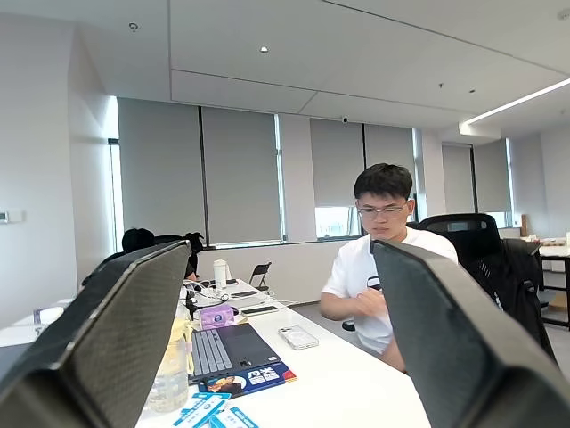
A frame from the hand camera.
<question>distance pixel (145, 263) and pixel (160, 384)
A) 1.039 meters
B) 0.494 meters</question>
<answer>B</answer>
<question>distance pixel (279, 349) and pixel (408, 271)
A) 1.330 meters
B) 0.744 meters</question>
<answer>B</answer>
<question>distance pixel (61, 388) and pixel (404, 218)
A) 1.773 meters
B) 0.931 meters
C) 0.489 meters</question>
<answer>B</answer>
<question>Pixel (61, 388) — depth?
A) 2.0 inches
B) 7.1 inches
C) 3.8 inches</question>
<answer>A</answer>
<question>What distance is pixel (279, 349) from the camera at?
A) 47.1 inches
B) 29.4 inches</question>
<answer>B</answer>
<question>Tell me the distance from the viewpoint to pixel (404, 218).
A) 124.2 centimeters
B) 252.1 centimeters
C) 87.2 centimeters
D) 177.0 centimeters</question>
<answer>C</answer>
